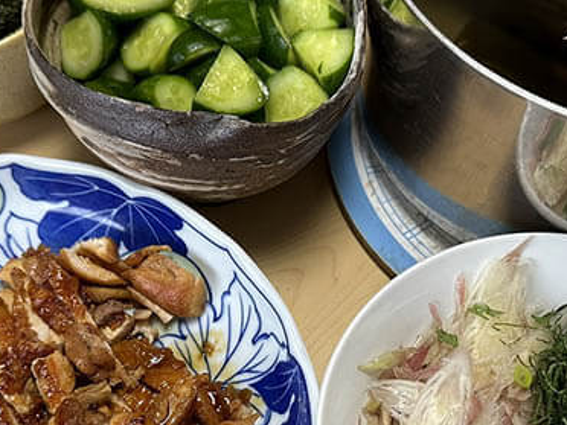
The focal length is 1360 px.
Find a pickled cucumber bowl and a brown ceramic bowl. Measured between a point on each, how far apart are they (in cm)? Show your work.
Pickled cucumber bowl: at (217, 63), depth ≈ 55.5 cm
Brown ceramic bowl: at (195, 133), depth ≈ 52.5 cm
Offset in the image plane ≈ 3.4 cm
Depth offset = 55.5 - 52.5 = 3.0 cm
Straight-line distance = sqrt(offset in the image plane^2 + depth offset^2) = sqrt(3.4^2 + 3.0^2) = 4.5 cm
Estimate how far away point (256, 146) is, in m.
0.53
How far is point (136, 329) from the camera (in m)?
0.58
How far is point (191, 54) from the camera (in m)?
0.56
